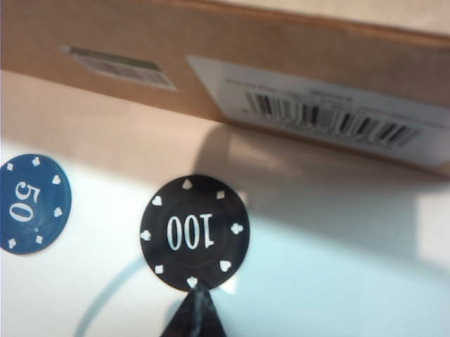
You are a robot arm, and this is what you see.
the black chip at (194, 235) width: 39 mm.
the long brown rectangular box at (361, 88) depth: 55 mm.
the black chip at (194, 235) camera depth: 109 mm.
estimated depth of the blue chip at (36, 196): 124 mm.
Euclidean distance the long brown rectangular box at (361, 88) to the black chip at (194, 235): 73 mm.
